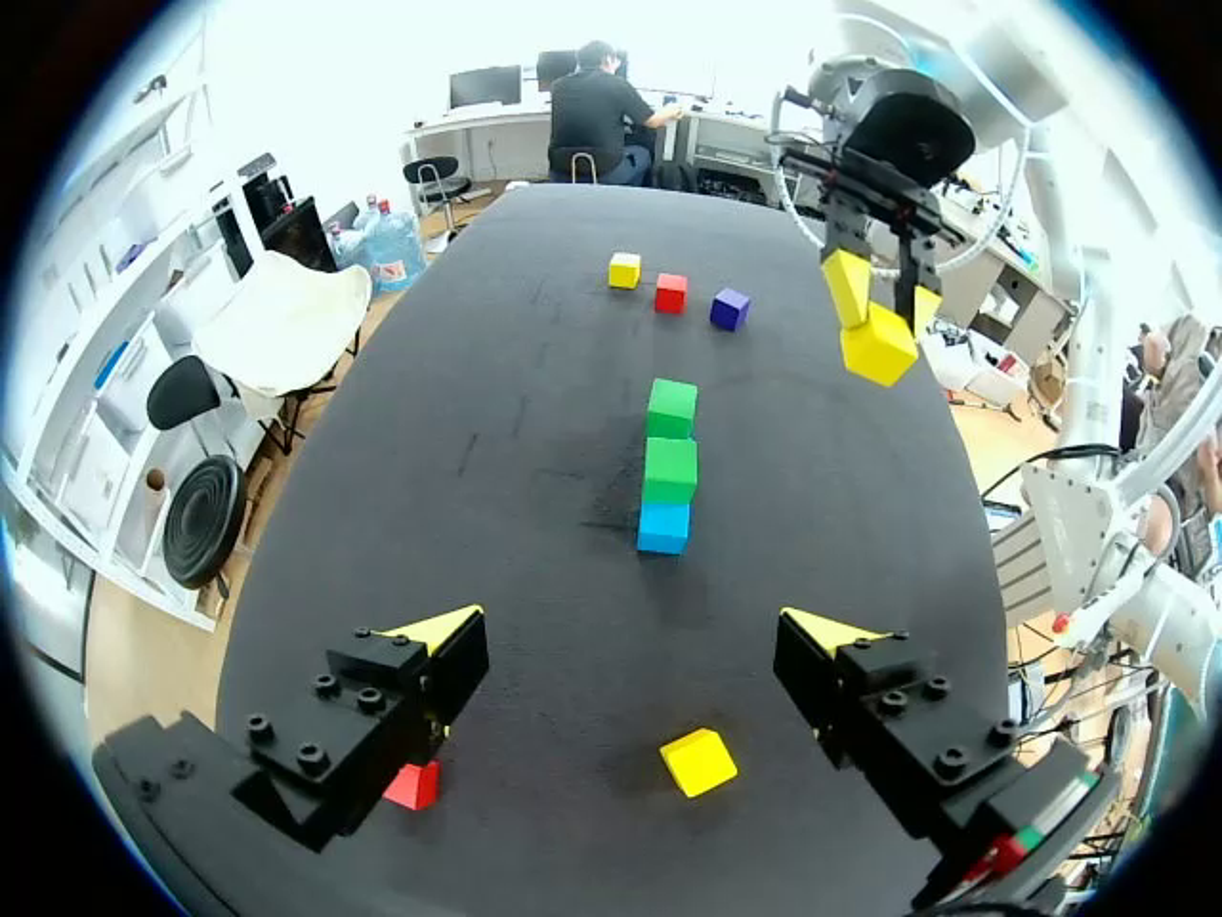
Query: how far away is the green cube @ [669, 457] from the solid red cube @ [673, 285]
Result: 23.6 cm.
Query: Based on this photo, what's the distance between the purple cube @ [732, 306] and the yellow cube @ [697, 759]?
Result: 38.5 cm.
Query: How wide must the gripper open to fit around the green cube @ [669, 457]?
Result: 2.9 cm.
